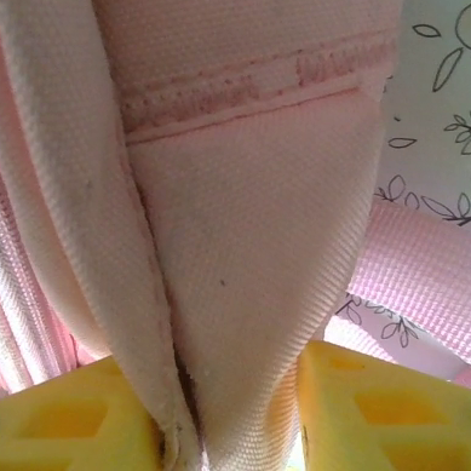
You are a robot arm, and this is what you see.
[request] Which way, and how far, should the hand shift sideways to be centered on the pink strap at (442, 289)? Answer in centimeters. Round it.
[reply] 5 cm right.
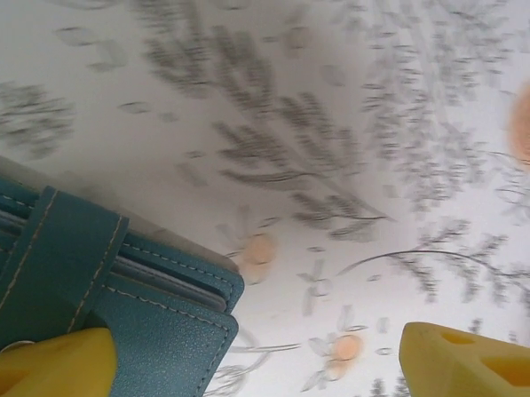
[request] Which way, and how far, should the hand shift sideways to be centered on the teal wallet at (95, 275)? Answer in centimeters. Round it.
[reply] 4 cm left.
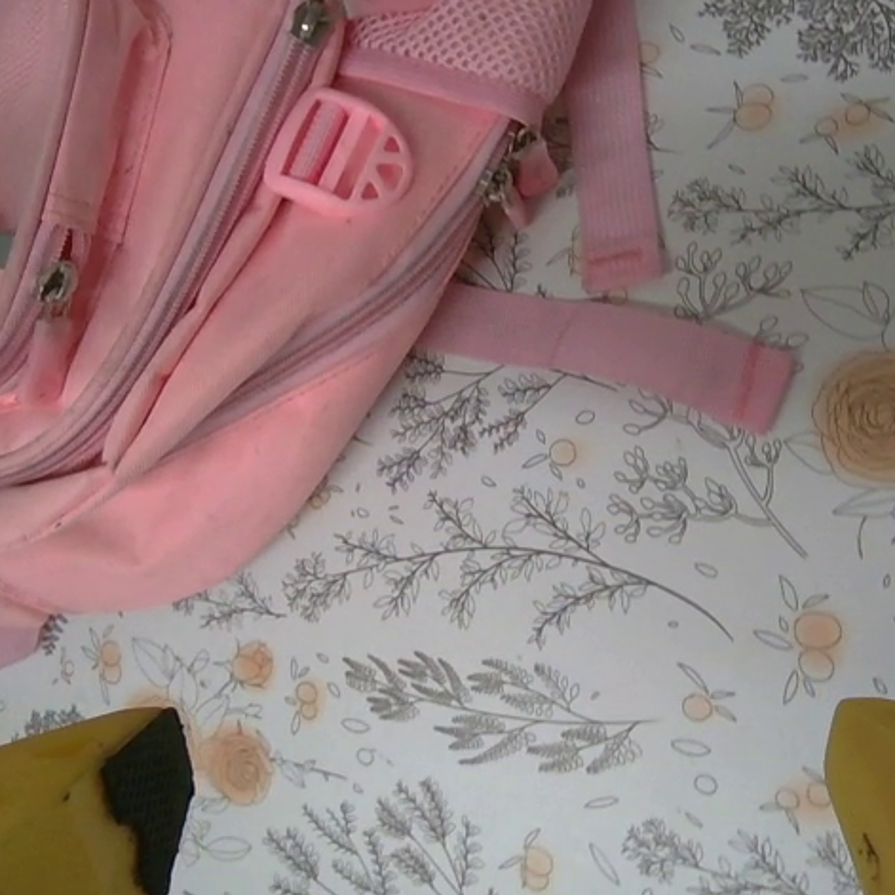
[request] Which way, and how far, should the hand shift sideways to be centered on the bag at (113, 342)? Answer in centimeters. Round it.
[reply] 11 cm left.
